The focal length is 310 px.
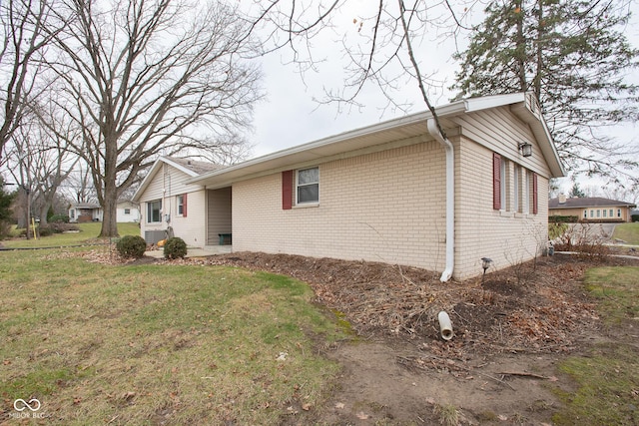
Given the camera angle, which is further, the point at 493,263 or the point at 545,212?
the point at 545,212

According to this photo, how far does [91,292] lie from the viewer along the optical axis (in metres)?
5.37

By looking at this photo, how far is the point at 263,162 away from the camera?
855 cm

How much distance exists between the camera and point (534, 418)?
86.7 inches

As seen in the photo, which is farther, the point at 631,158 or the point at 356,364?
the point at 631,158

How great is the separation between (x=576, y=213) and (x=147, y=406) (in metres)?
51.5

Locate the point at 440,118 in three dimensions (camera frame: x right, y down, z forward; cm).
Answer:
(205, -160, 518)

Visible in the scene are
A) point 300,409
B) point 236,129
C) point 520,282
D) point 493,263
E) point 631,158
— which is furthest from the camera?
point 236,129

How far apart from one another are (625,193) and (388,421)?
69.3 ft

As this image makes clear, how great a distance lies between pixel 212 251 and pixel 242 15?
9352 millimetres

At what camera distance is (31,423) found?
213 cm

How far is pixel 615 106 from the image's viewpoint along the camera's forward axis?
12.8m

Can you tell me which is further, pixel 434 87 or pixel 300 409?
pixel 434 87

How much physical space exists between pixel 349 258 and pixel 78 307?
203 inches

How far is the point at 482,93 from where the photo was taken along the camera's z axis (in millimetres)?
14367

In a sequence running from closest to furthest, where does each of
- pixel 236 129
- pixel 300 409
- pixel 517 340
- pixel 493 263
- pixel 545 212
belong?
pixel 300 409
pixel 517 340
pixel 493 263
pixel 545 212
pixel 236 129

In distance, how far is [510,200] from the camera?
7.82 m

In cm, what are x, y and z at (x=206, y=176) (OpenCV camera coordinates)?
(-401, -131, 1084)

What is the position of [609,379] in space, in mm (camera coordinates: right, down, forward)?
(2562, 1473, 2709)

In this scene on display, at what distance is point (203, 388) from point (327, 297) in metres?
3.01

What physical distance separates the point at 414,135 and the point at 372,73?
2.86m

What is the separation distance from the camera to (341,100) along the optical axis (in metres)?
3.76

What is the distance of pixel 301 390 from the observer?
254 cm
